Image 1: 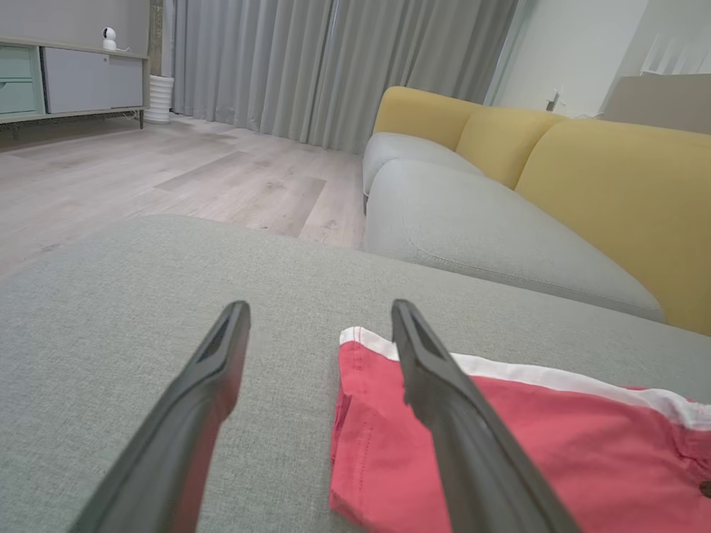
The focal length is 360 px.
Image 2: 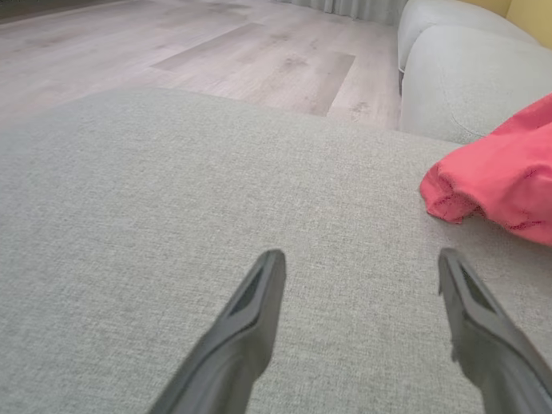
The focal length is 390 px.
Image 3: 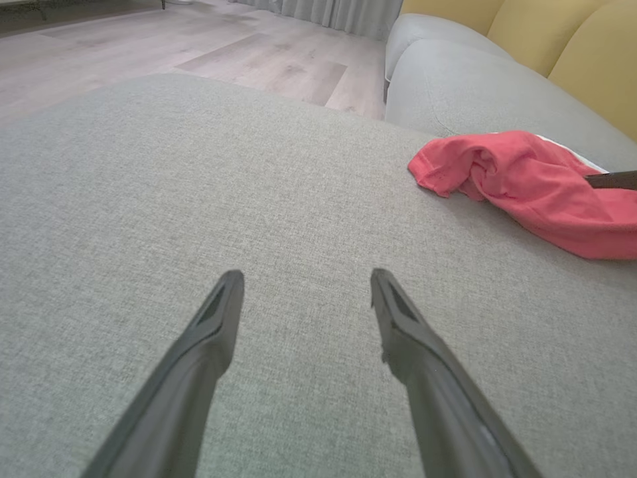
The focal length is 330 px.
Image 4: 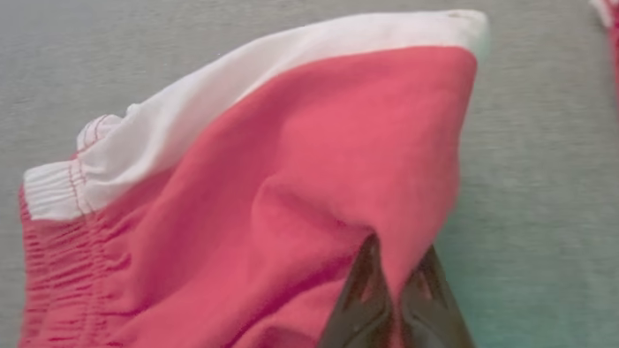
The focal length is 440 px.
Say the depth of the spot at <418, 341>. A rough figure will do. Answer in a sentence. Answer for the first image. I'd estimate 9 centimetres.
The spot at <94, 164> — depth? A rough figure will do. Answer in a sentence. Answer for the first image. I'd estimate 170 centimetres.
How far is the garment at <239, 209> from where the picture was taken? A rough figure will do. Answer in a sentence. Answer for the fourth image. I'd estimate 13 centimetres.
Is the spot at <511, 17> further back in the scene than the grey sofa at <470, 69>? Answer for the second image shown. yes
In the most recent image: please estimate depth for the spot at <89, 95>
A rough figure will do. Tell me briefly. Somewhere near 24 centimetres.
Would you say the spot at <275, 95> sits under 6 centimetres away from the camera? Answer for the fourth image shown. no
